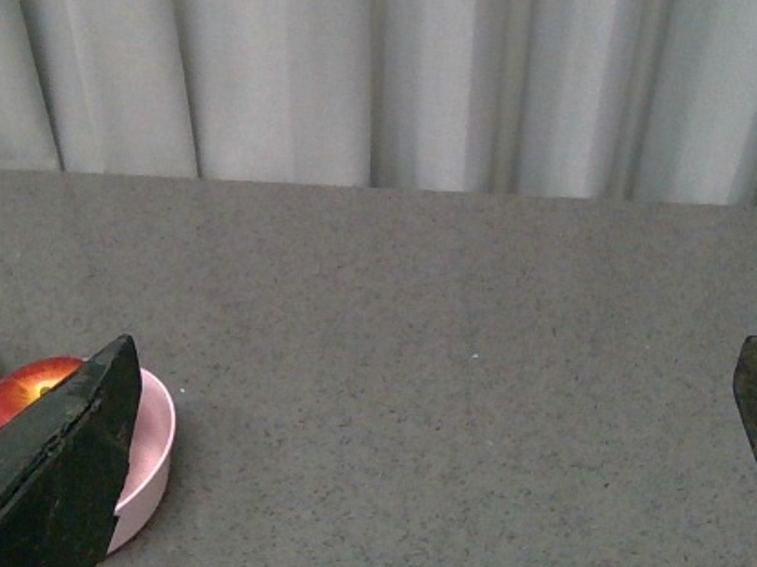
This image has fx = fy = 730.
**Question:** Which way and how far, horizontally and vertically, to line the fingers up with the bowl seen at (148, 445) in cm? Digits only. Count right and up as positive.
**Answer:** [-13.4, -27.1]

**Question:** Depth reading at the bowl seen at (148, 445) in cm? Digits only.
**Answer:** 42.3

